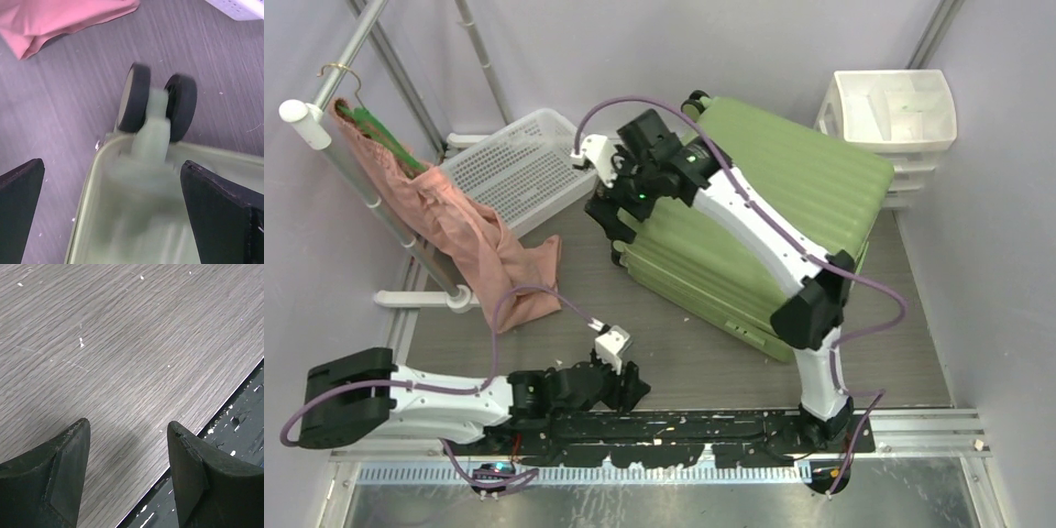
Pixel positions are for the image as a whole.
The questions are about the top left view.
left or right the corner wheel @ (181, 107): right
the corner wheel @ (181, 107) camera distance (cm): 16.3
